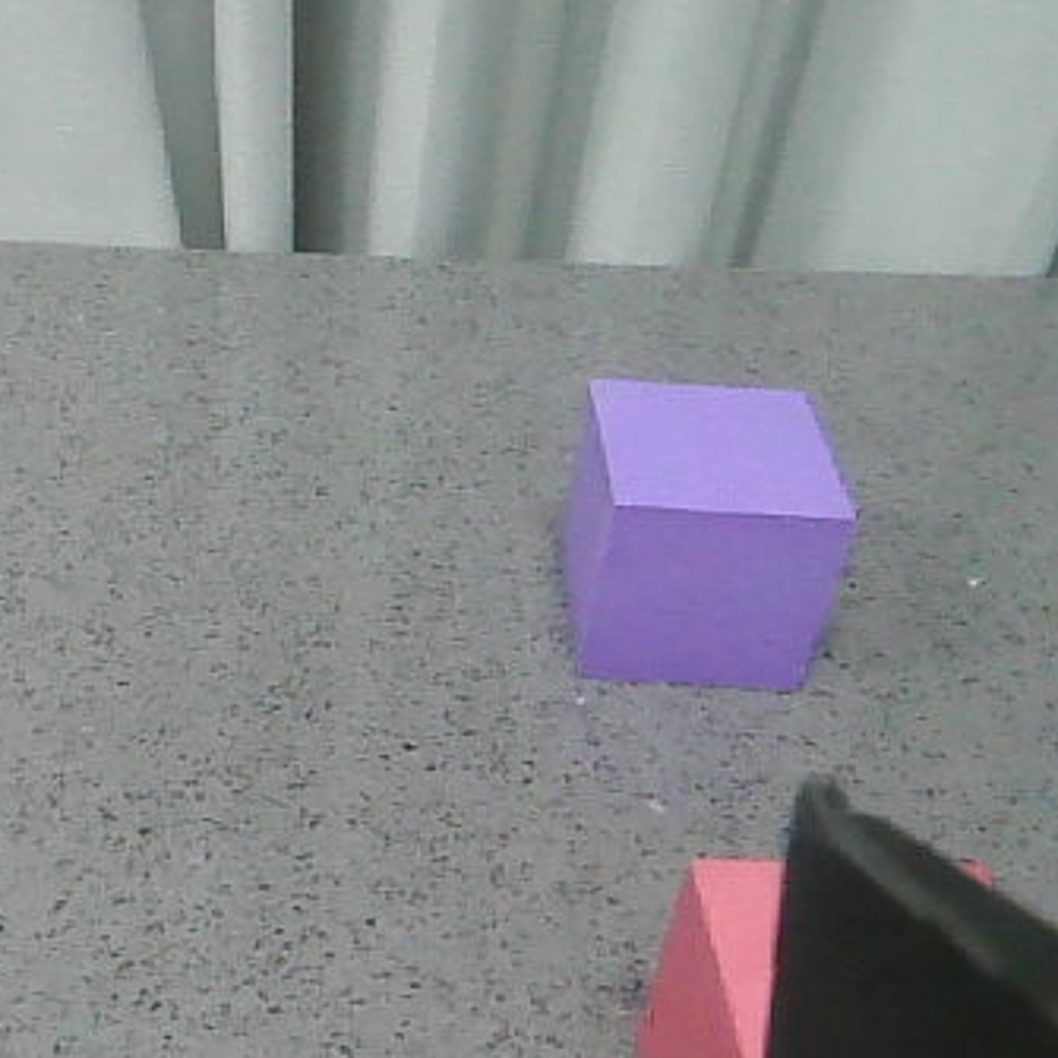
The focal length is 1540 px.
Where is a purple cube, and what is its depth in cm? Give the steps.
Position in the image: (712, 519)
Edge pixels: (700, 682), (719, 386)
Apparent size = √((719 − 700)² + (682 − 386)²) = 297 px
Physical size ≈ 8.2 cm
Distance = focal length × physical size / apparent size = 1540 × 8.2 / 297 = 42.5 cm
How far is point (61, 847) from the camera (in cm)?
36.9
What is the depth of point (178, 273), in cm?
59.5
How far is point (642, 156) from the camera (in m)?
0.60
